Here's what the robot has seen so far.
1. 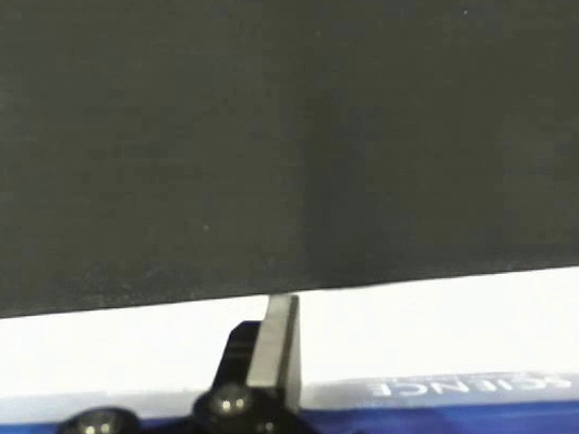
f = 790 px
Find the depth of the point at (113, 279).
~0.192 m

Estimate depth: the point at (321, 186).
~0.197 m

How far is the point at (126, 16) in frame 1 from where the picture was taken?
~0.191 m

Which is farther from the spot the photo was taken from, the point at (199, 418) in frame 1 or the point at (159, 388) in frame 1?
The point at (159, 388) in frame 1

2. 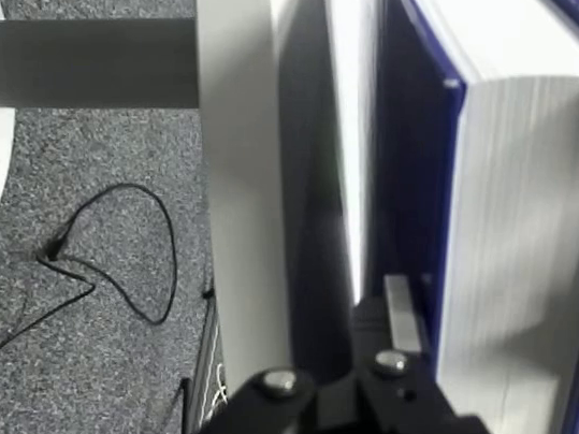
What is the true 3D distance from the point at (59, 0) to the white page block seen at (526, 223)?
~1.315 m

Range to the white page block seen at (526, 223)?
~0.139 m

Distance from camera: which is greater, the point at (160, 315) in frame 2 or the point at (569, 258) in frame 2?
The point at (160, 315) in frame 2

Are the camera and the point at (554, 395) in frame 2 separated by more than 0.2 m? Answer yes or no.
No

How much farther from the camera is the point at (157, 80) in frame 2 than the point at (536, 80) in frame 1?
0.568 m

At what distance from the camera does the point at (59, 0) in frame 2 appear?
~1.335 m

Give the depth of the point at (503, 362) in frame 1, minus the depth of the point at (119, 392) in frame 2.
-1.320 m

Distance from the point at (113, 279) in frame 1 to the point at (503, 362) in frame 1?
~0.102 m

